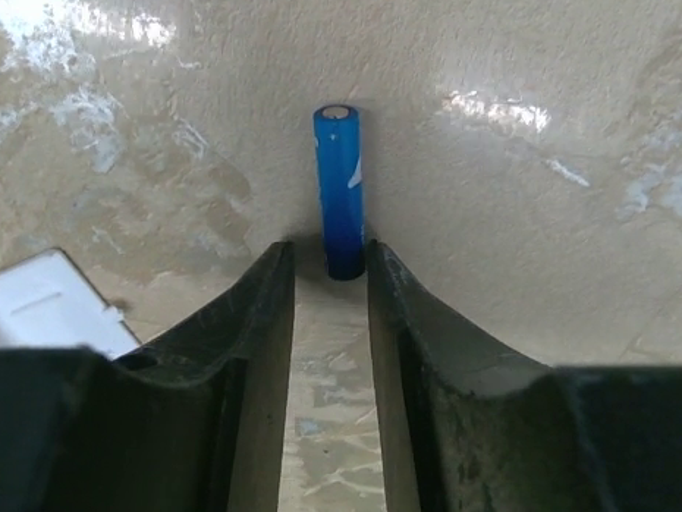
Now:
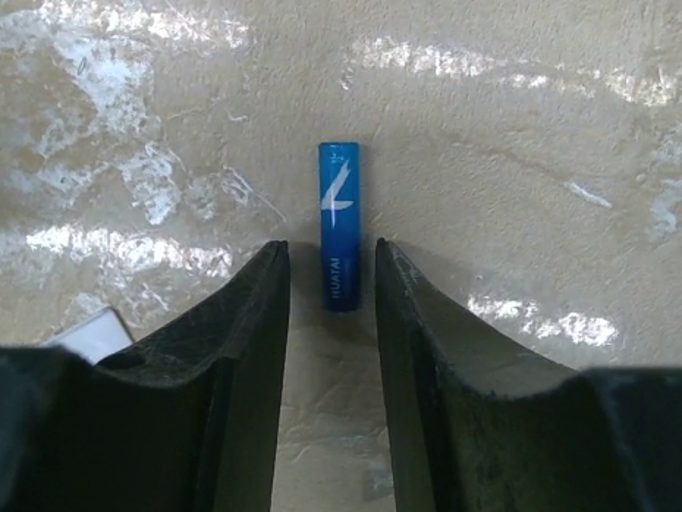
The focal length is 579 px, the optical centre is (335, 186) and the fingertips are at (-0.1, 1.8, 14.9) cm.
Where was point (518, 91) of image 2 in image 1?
[517, 61]
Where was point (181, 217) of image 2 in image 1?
[128, 166]
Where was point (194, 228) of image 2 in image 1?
[144, 178]
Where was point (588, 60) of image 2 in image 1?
[603, 33]
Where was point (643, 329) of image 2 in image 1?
[589, 291]
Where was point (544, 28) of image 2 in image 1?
out of view
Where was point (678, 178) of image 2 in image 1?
[662, 163]
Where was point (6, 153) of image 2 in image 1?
out of view
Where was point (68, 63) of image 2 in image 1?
out of view
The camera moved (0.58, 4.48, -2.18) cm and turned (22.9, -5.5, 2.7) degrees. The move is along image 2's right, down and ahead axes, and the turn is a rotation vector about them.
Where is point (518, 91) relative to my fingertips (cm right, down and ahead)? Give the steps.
Match in image 1: (517, 61)
Lens distortion: small
Without the rotation = (517, 61) rotated by (-22.9, 5.5, -2.7) degrees = (578, 285)
Shift in y = 285 - 91 = 194 px
Pixels from centre = 285 - 186 = 99 px
Depth = (focal length * move down - pixels from centre * move ahead) / shift = (579 * 4.48 - 99 * (-2.18)) / 194 = (2593.92 - (-215.82)) / 194 = 2809.74 / 194 = 14.5 cm
Right of the camera = (x - centre x) * depth / focal length = (518 - 335) * 14.5 / 579 = 4.6 cm
Down from the camera = (y - centre y) * depth / focal length = (91 - 186) * 14.5 / 579 = -2.4 cm
From the fingertips = (right, down, depth) - fingertips = (4.6, -2.4, 14.5) - (-0.1, 1.8, 14.9) = (4.7, -4.2, -0.4) cm
Is that point where the fingertips would close? no
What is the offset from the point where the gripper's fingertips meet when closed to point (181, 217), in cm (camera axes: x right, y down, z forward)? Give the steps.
Match in image 1: (128, 166)
Lens distortion: small
Without the rotation = (128, 166) rotated by (-22.9, 5.5, -2.7) degrees = (182, 414)
Shift in y = 414 - 217 = 197 px
Pixels from centre = 414 - 186 = 228 px
Depth = (focal length * move down - pixels from centre * move ahead) / shift = (579 * 4.48 - 228 * (-2.18)) / 197 = (2593.92 - (-497.04)) / 197 = 3090.96 / 197 = 15.7 cm
Right of the camera = (x - centre x) * depth / focal length = (181 - 335) * 15.7 / 579 = -4.2 cm
Down from the camera = (y - centre y) * depth / focal length = (217 - 186) * 15.7 / 579 = 0.8 cm
From the fingertips = (right, down, depth) - fingertips = (-4.2, 0.8, 15.7) - (-0.1, 1.8, 14.9) = (-4.1, -1.0, 0.8) cm
Is that point where the fingertips would close? maybe
